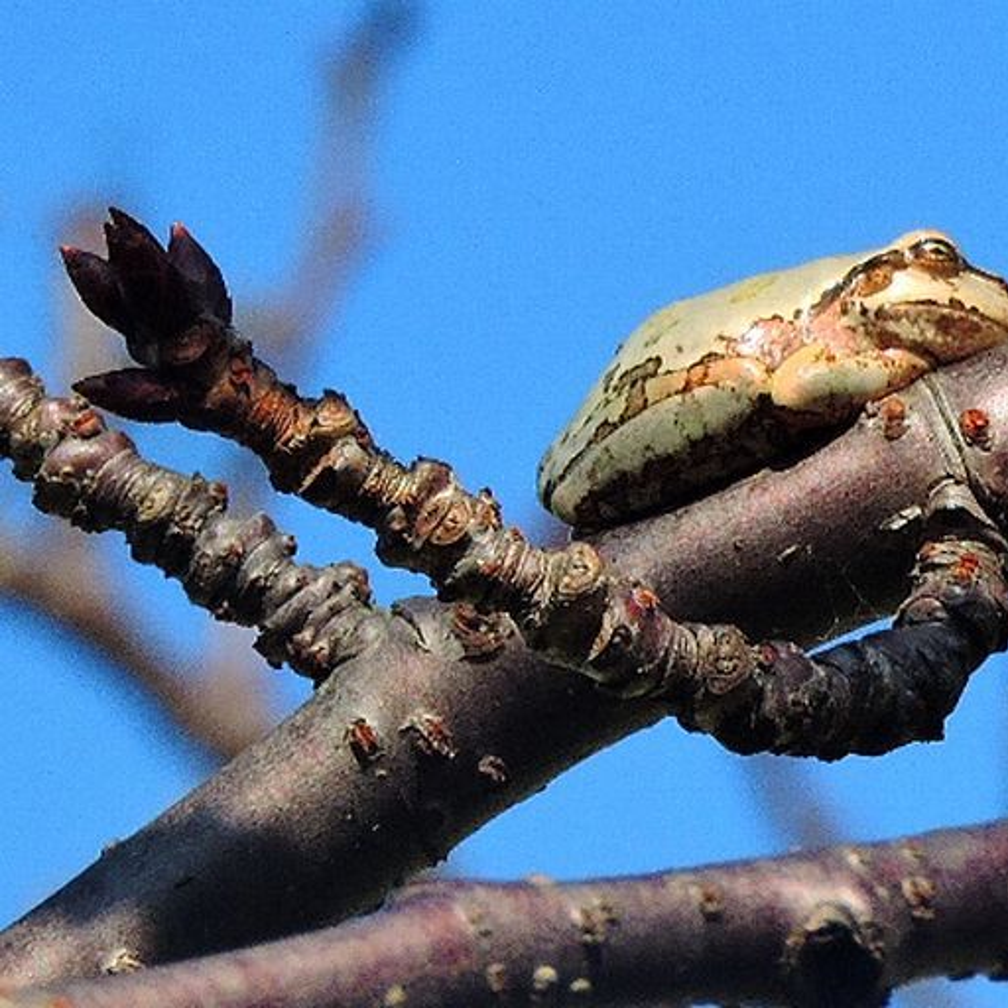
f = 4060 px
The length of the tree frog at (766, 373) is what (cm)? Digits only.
3.3
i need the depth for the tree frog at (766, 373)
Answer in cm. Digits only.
26.8
